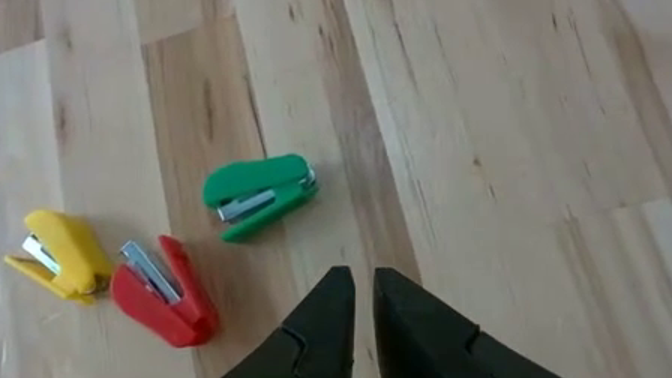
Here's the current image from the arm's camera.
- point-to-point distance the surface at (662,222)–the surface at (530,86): 6.5 cm
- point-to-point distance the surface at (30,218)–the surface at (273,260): 9.3 cm
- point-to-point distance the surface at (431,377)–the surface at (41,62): 22.2 cm
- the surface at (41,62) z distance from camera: 21.3 cm
